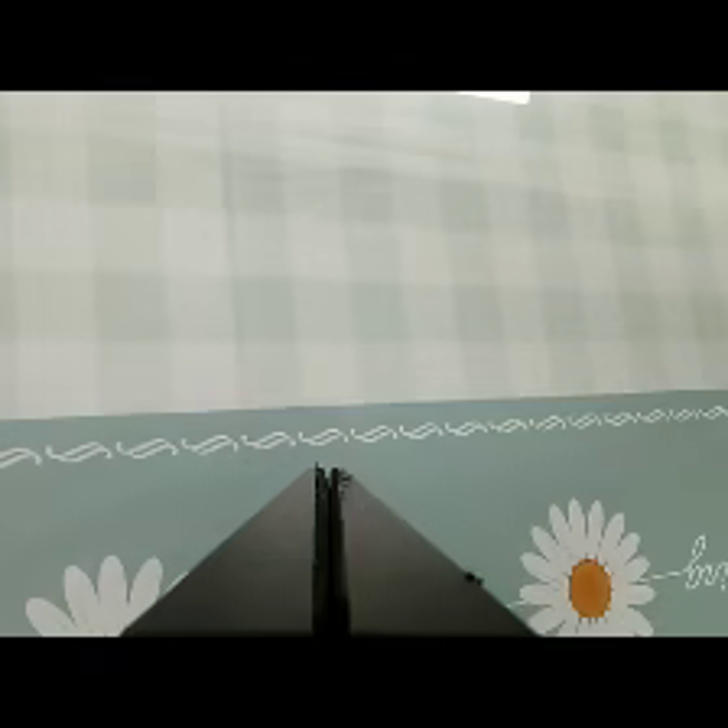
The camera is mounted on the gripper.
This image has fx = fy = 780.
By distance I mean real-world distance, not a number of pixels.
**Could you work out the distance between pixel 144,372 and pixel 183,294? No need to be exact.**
Around 50 millimetres

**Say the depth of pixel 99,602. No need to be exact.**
Around 384 millimetres

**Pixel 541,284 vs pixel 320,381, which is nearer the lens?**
Pixel 320,381

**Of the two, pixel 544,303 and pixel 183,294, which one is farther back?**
Pixel 544,303

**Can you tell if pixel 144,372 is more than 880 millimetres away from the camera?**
No

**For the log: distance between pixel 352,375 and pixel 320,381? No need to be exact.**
Around 22 millimetres

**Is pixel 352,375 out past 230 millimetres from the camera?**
Yes

